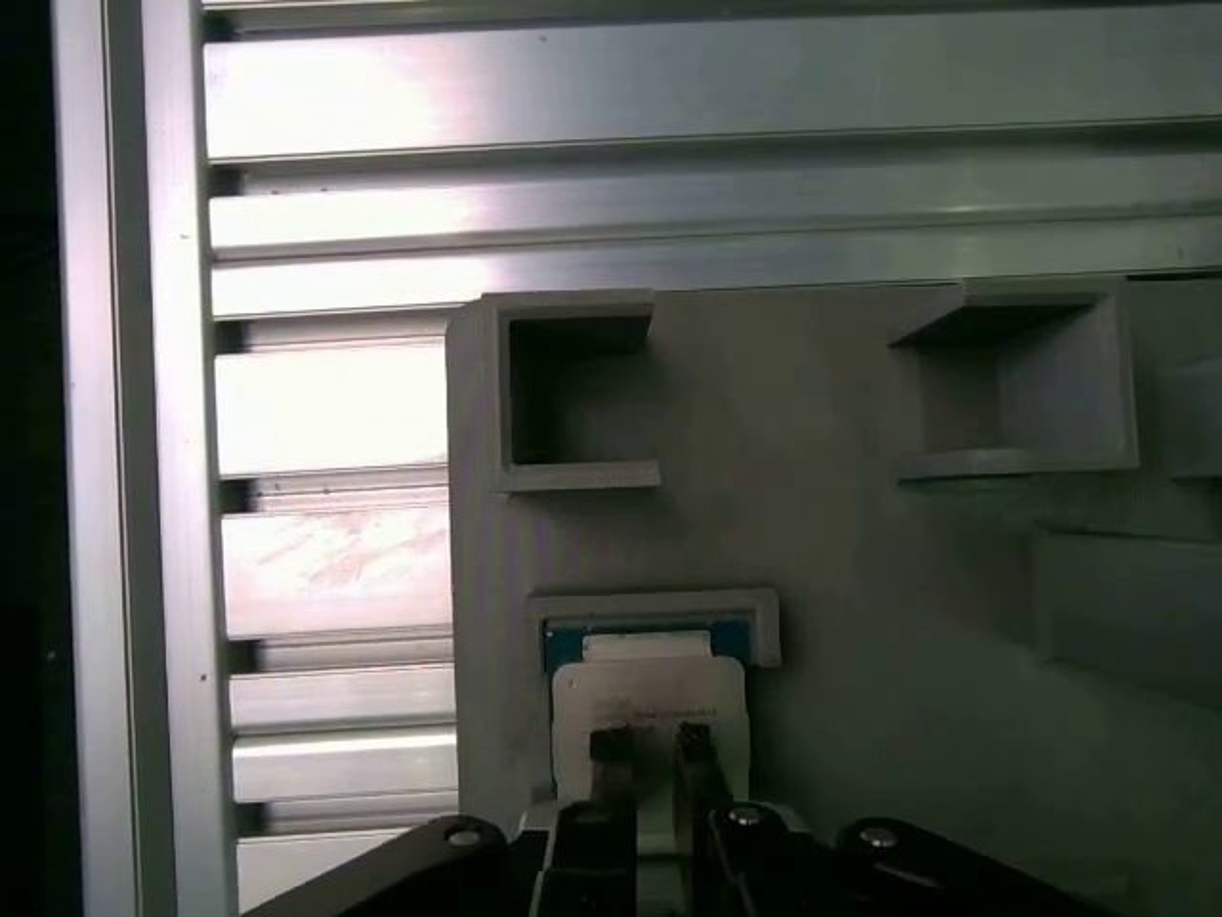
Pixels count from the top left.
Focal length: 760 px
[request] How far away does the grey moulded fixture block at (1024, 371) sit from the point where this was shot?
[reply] 17.2 centimeters, roughly.
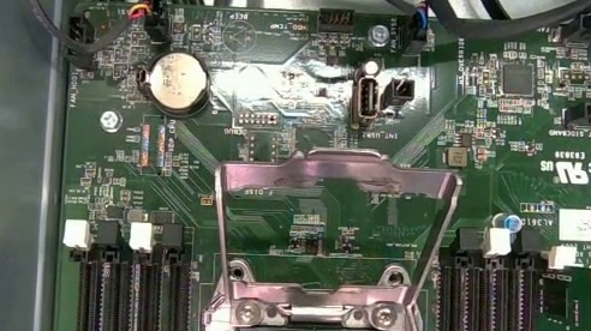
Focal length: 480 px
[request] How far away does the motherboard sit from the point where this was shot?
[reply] 15.9 centimeters, roughly.
